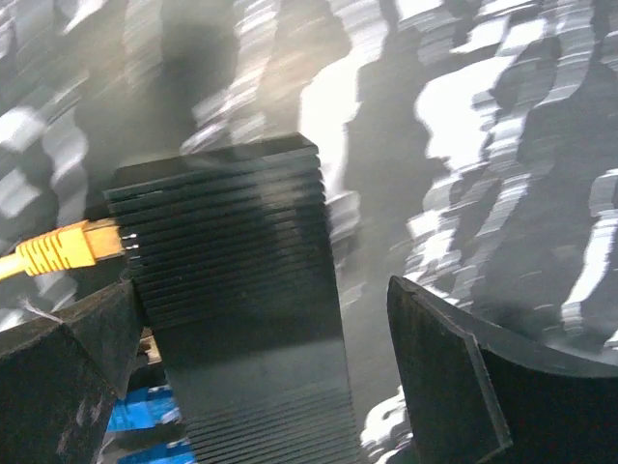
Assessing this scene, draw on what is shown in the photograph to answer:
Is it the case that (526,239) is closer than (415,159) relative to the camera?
No

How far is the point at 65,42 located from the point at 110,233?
0.061m

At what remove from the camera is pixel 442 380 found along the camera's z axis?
0.099 m

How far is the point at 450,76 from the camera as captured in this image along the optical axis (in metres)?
0.161

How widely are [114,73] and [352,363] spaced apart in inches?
6.04

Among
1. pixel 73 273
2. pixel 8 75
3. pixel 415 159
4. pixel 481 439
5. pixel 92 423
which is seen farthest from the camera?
pixel 415 159

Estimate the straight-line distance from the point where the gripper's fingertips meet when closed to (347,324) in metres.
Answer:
0.055

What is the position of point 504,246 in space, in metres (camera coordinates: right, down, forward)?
(0.089, 0.007, 0.195)

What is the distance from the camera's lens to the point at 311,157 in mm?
131

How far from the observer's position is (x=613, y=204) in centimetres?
20.3

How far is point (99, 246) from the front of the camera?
0.437 ft

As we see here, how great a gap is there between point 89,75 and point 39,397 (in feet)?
0.322

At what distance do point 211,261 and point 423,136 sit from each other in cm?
9.5

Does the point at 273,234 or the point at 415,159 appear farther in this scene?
the point at 415,159

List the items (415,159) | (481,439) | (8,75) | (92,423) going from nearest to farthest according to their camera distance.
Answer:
(481,439) < (92,423) < (8,75) < (415,159)

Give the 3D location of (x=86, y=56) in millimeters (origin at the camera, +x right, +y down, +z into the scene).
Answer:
(-70, -55, 128)

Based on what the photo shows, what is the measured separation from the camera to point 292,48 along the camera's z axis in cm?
14.3

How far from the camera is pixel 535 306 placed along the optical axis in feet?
0.698

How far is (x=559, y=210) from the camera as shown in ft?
0.644

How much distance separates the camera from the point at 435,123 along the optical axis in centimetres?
16.6

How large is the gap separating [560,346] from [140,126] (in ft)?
0.758

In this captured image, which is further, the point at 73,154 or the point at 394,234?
the point at 394,234

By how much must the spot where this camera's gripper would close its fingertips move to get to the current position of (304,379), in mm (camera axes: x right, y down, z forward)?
(14, 35, 5)

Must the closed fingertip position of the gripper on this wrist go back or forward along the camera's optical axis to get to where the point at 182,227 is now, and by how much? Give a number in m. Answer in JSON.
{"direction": "back", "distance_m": 0.021}

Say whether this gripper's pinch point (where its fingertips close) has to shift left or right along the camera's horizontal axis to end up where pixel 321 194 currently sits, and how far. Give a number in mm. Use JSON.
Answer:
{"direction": "right", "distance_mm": 19}

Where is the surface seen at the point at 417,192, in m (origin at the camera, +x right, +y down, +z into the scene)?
(0.044, -0.016, 0.174)

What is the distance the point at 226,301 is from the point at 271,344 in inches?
0.92
